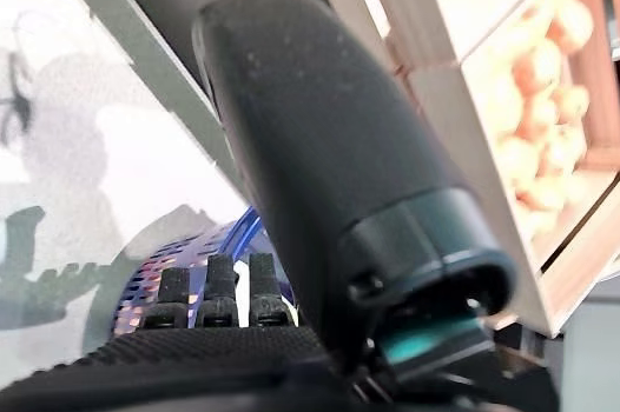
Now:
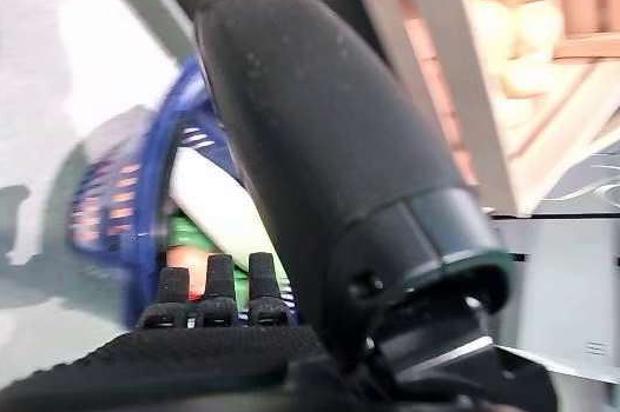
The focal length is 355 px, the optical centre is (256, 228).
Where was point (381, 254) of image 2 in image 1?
on the gripper
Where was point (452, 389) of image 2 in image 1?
on the gripper
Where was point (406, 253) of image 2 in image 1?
on the gripper
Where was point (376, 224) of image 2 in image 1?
on the gripper
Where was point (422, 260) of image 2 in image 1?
on the gripper
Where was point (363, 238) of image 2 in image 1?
on the gripper
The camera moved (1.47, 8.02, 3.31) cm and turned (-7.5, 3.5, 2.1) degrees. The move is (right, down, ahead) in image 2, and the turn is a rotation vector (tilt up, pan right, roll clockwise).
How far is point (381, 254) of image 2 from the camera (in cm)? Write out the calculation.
Same point in image 1: it moves with the camera, so can't triangulate
Depth by eye ≈ 5.3 cm
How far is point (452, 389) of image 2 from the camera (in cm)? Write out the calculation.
Same point in image 1: it moves with the camera, so can't triangulate
Depth by eye ≈ 5.7 cm
